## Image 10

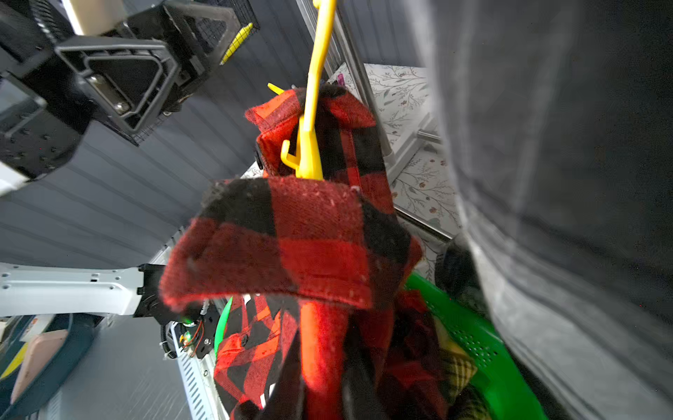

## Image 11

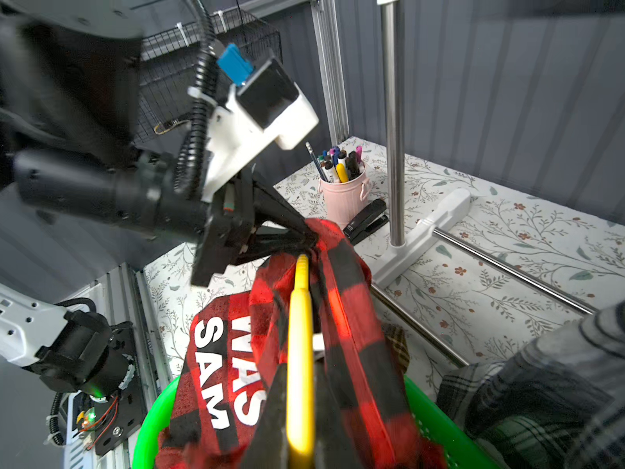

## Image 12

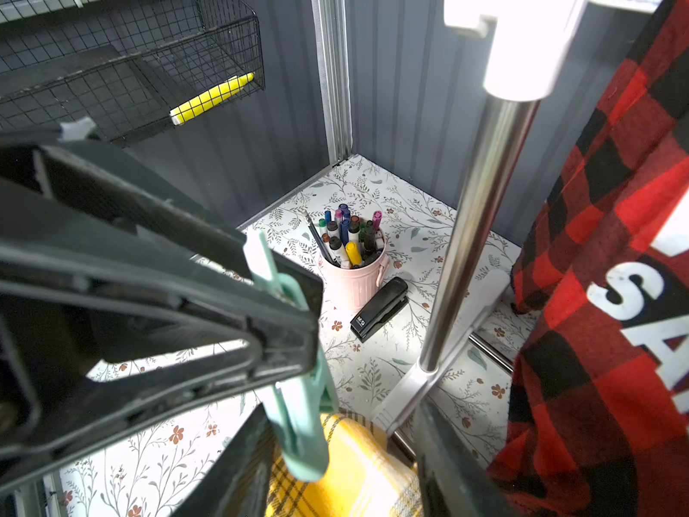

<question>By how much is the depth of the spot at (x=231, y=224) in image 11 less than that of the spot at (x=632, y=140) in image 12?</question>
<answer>4.8 cm</answer>
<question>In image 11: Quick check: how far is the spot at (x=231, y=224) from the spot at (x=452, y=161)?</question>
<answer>62.5 cm</answer>
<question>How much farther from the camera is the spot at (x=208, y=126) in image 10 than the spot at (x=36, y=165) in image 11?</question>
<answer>55.4 cm</answer>
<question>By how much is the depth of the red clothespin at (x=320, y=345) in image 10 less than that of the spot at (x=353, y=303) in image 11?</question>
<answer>9.7 cm</answer>
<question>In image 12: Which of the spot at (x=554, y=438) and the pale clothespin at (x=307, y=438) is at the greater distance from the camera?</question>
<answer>The spot at (x=554, y=438)</answer>
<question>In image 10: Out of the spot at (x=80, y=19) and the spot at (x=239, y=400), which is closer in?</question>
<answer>The spot at (x=80, y=19)</answer>
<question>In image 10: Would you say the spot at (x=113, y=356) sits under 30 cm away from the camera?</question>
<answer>No</answer>
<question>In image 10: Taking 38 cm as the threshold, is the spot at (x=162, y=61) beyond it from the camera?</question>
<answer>No</answer>
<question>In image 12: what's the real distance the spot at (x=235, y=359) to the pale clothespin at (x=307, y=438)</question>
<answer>3.0 cm</answer>
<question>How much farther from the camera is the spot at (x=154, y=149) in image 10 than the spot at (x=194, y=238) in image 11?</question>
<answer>45.0 cm</answer>
